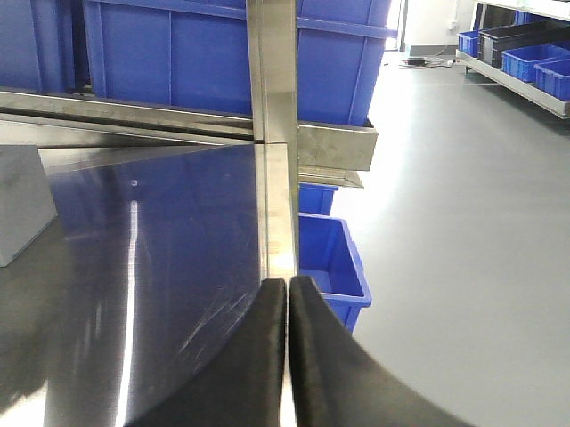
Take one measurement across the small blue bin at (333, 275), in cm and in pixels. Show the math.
Actual size ≈ 33.4 cm
Opposite edges: (313, 215), (352, 331)
Size in the image = sqrt((352 - 313)^2 + (331 - 215)^2) = 122 px
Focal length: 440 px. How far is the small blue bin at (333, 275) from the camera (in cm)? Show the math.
Distance = focal length * actual size / size in the image = 440 * 33.4 / 122 = 120.5 cm
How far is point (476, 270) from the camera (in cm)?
162.8
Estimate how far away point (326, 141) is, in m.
0.71
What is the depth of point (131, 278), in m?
0.38
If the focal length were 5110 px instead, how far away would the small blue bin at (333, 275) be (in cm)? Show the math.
Distance = focal length * actual size / size in the image = 5110 * 33.4 / 122 = 1399.0 cm
